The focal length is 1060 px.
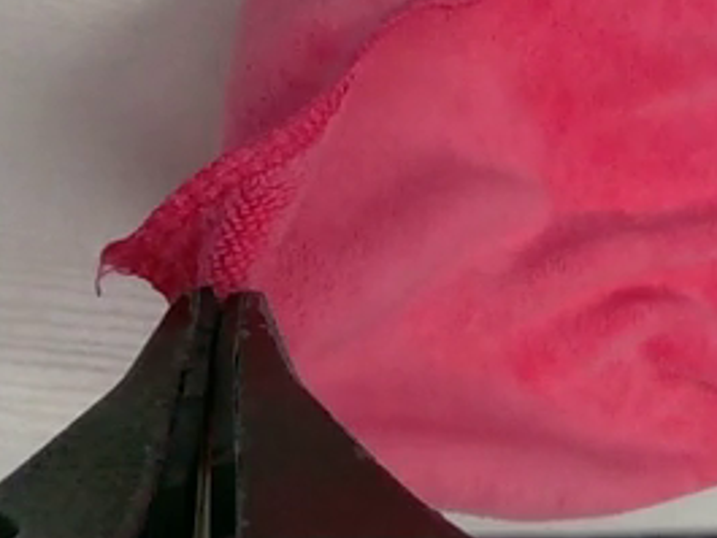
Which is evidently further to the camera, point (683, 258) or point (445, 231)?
point (683, 258)

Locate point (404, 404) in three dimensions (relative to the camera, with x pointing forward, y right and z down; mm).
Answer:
(348, 14, 42)

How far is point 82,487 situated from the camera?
0.269 feet

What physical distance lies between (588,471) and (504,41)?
153mm

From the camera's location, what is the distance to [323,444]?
0.093 metres

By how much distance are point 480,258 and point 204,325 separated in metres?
0.228

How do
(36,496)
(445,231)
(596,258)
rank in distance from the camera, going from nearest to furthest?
(36,496) → (445,231) → (596,258)

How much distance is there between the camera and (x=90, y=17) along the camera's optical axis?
290 mm

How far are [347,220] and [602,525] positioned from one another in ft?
0.502

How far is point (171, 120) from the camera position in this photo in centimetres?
30.6

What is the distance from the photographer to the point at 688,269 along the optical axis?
0.381m

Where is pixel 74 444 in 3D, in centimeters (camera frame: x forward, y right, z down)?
(9.2, -2.5, 1.5)

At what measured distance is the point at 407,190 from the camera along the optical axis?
33.0 centimetres

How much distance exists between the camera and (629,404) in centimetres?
38.2

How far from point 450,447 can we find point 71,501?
0.290 meters

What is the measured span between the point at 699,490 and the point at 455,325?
125 millimetres

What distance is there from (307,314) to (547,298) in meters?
0.087

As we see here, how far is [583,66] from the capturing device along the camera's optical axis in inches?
13.87

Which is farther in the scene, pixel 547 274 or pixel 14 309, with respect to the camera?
pixel 547 274

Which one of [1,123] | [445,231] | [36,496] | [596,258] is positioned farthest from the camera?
[596,258]

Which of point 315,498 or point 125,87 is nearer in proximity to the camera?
point 315,498

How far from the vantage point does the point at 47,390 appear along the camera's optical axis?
308 mm

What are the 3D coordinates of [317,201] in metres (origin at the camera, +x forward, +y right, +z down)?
(0.319, -0.013, -0.021)
